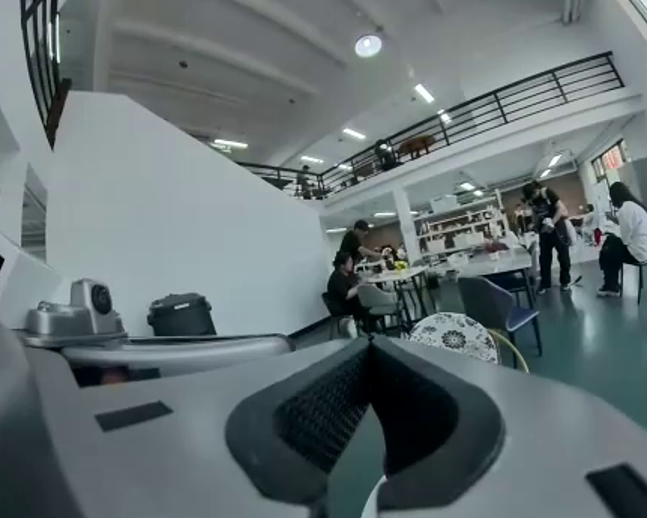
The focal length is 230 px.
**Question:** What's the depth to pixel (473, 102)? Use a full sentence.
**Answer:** From where the picture was taken, pixel (473, 102) is about 318.0 centimetres away.

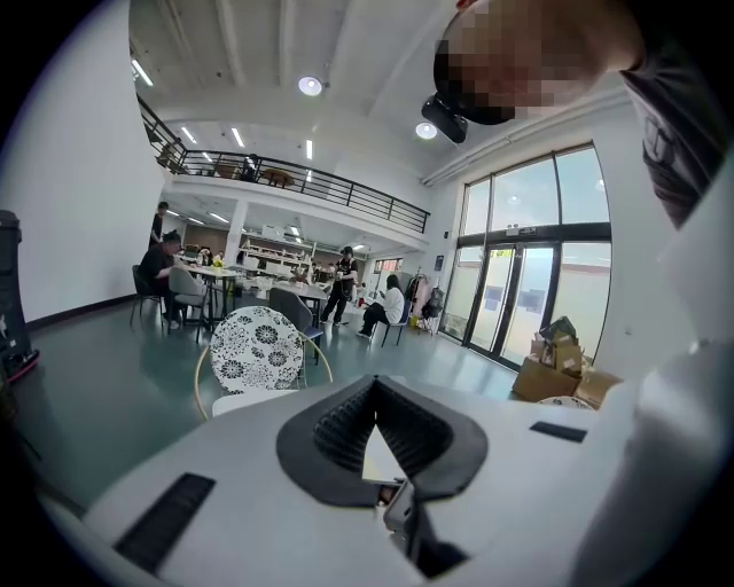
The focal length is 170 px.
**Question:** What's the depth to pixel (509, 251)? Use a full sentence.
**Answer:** From where the picture was taken, pixel (509, 251) is about 297.9 centimetres away.

